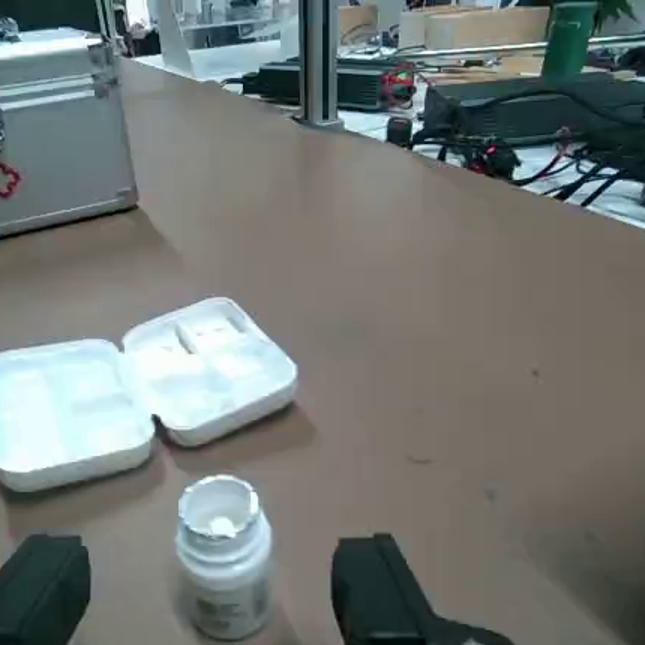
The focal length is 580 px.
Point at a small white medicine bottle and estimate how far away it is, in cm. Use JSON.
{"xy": [219, 558], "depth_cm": 18.6}
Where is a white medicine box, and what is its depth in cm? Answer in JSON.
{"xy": [140, 395], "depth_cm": 31.0}
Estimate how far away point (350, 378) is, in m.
0.333
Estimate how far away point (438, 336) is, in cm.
36.2
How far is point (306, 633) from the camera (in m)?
0.208
